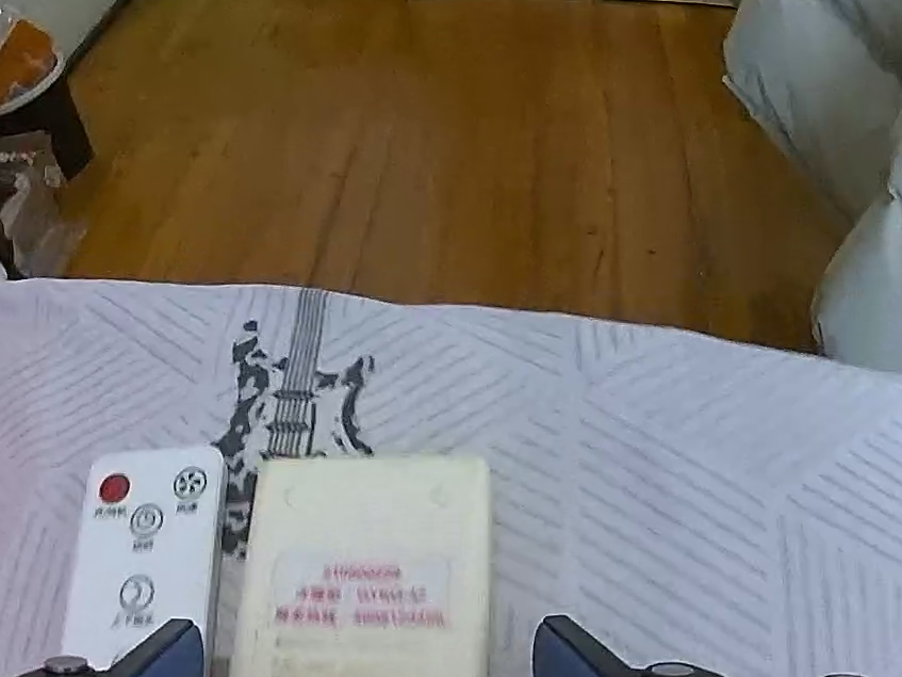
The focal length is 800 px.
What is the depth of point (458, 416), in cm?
20.3
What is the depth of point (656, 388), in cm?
19.6
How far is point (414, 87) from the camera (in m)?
1.52
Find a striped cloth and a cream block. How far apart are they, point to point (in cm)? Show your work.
Striped cloth: pixel (749, 485), depth ~ 17.8 cm
Cream block: pixel (365, 634), depth ~ 16.1 cm
Difference in the image plane ~ 9.9 cm
Depth difference = 17.8 - 16.1 = 1.7 cm
Distance = sqrt(difference in the image plane**2 + depth difference**2) = sqrt(9.9**2 + 1.7**2) = 10.0 cm
